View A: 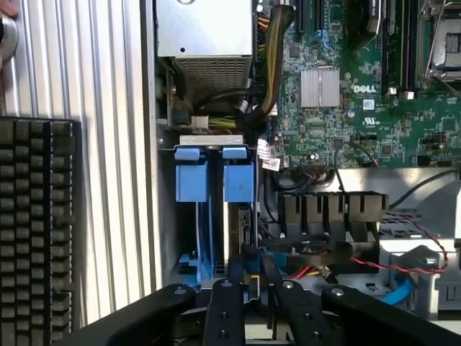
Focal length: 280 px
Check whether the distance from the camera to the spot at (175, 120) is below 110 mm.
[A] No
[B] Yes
[A] No
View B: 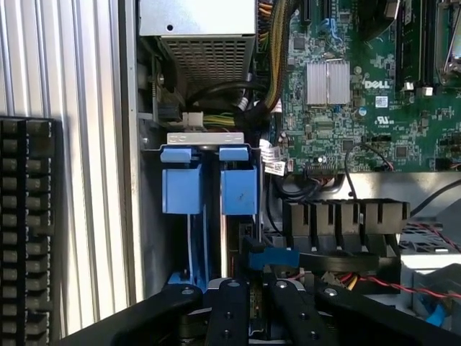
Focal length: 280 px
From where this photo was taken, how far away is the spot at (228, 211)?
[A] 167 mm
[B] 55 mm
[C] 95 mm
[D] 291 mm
[A] 167 mm
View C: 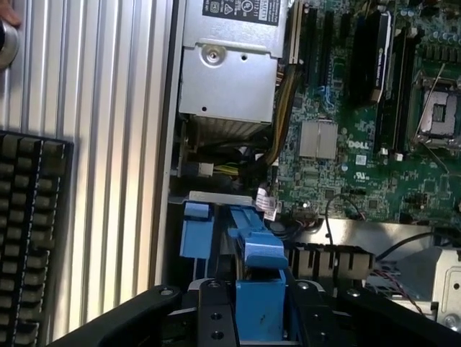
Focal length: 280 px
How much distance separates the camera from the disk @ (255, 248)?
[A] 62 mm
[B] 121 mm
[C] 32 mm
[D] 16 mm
[B] 121 mm
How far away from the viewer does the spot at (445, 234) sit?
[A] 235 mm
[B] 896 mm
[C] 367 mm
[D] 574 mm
[C] 367 mm
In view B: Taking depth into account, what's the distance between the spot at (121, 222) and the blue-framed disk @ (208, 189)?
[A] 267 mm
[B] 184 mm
[B] 184 mm
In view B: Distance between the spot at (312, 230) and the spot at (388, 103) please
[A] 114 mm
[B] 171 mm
[B] 171 mm
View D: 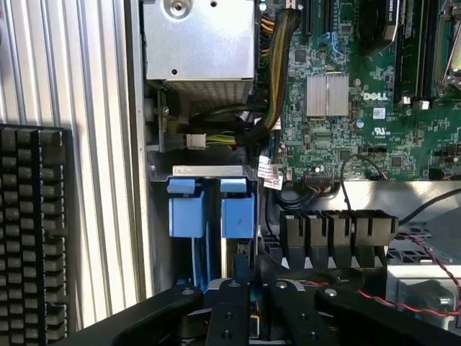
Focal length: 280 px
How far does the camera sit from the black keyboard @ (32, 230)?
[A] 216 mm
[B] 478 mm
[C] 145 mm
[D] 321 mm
[D] 321 mm
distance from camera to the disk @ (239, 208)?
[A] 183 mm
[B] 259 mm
[A] 183 mm
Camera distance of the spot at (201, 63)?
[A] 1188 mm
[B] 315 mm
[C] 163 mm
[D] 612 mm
[C] 163 mm
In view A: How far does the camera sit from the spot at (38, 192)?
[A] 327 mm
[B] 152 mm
[A] 327 mm
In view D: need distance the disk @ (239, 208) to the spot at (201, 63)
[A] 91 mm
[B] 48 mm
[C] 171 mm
[A] 91 mm
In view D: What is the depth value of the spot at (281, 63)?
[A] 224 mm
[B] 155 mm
[A] 224 mm
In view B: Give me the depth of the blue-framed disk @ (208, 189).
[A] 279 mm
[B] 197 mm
[B] 197 mm
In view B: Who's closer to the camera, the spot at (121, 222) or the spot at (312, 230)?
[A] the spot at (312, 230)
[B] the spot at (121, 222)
[A] the spot at (312, 230)
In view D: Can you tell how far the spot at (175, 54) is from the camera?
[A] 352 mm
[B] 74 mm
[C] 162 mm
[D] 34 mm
[C] 162 mm
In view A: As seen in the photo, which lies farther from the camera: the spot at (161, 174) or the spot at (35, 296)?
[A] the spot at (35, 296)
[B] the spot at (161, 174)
[A] the spot at (35, 296)
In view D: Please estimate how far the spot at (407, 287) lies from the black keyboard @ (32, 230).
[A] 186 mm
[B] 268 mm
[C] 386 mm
[C] 386 mm
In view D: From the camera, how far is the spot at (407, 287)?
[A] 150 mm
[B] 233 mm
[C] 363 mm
[B] 233 mm
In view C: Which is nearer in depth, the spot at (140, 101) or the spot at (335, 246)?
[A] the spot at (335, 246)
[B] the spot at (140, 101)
[A] the spot at (335, 246)
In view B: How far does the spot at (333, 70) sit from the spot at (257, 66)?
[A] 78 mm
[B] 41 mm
[A] 78 mm
